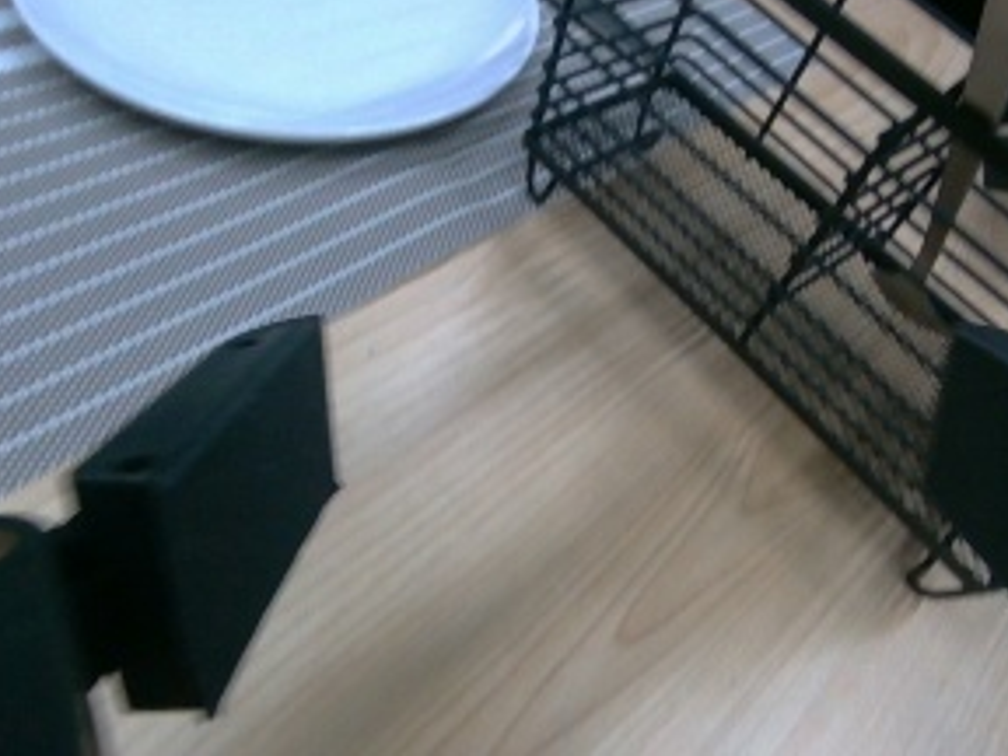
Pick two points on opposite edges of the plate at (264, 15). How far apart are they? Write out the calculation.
Real size ≈ 18.6 cm
Edges: (29, 29), (537, 29)
Apparent size = 537 − 29 = 508 px
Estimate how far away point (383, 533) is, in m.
0.205
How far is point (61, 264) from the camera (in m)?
0.228
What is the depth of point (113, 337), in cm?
21.9
